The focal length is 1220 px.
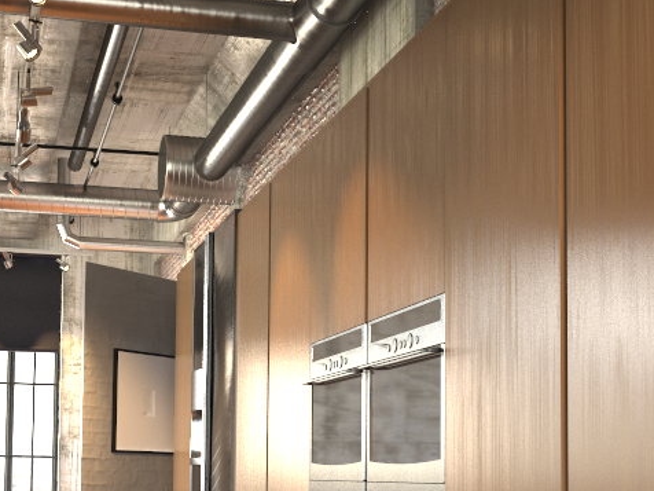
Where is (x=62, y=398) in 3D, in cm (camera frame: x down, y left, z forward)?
(217, 378, 1713)

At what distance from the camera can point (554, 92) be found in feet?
11.6

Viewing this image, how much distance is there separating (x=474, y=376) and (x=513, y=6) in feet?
3.78

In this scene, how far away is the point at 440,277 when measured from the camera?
4300mm

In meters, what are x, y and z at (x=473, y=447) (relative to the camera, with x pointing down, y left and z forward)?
(0.65, -0.47, 3.91)

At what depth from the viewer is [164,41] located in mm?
11318

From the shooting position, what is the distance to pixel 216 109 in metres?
12.7

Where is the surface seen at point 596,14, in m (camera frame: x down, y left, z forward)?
(-0.60, -0.71, 3.34)

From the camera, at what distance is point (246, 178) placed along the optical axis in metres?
11.9

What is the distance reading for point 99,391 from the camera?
33.5ft

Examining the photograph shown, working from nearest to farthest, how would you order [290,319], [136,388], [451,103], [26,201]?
[451,103] < [290,319] < [136,388] < [26,201]

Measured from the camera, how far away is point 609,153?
3.22 meters

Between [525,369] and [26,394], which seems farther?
[26,394]

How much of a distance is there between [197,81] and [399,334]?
8.15 metres

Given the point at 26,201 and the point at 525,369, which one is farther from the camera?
the point at 26,201

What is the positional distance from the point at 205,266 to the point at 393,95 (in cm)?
389

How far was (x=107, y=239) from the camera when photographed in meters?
14.8

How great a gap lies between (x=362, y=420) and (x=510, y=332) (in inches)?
58.1

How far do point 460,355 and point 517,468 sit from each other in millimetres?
574

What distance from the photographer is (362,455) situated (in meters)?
5.02

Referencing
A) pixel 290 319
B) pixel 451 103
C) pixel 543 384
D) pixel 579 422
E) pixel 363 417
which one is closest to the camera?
pixel 579 422

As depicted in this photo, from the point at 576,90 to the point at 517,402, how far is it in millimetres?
911

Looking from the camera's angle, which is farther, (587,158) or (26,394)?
(26,394)
